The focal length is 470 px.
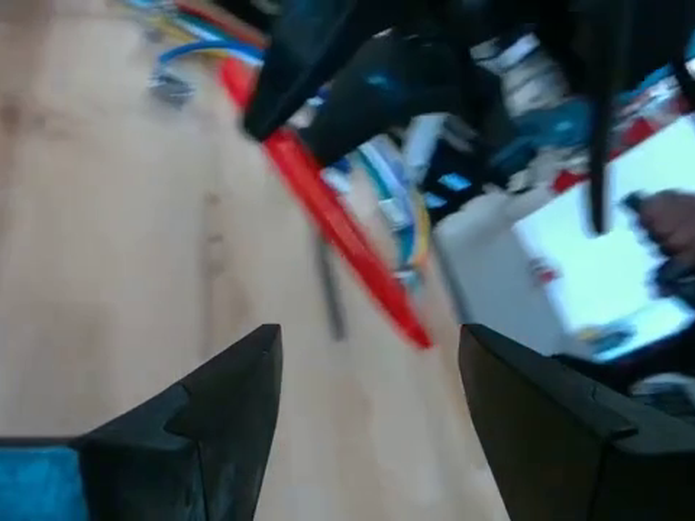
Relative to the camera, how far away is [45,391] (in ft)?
0.502

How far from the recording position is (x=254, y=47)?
15.23 inches

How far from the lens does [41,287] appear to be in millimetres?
170

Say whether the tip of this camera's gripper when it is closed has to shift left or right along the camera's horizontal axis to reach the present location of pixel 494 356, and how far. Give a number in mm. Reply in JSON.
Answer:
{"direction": "right", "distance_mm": 21}

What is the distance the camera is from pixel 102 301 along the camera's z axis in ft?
0.604

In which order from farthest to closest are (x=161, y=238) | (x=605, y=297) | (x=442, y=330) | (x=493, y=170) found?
1. (x=605, y=297)
2. (x=493, y=170)
3. (x=442, y=330)
4. (x=161, y=238)

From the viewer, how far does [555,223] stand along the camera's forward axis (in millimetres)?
3498

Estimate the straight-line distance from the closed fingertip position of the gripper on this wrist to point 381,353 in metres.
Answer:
0.189

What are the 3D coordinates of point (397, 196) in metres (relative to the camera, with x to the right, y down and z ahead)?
(0.044, -0.057, 0.417)

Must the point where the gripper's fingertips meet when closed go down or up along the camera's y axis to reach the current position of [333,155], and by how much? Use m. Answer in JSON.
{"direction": "up", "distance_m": 0.064}

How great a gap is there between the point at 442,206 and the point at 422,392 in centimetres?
42.2

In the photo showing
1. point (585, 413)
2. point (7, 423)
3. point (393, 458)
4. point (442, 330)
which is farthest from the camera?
point (442, 330)

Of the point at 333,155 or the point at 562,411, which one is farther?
the point at 333,155

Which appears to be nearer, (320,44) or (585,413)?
(585,413)

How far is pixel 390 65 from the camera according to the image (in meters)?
0.199

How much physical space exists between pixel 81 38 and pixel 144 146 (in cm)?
7.6

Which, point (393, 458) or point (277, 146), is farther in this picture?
point (393, 458)

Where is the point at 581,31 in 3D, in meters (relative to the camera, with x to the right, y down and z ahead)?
(0.076, -0.074, 0.154)

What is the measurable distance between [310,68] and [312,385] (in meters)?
0.152

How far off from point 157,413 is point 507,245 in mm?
3366

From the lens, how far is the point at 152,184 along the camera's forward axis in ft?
0.775

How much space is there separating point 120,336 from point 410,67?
0.527ft

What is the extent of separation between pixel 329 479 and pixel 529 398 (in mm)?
163

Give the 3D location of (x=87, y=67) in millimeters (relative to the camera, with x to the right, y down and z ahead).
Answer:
(-141, -105, 249)

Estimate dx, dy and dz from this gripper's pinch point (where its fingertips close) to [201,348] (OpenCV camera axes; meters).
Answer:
(-0.072, 0.019, 0.096)

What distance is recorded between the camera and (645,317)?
9.433 feet

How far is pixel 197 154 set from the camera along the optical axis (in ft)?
0.897
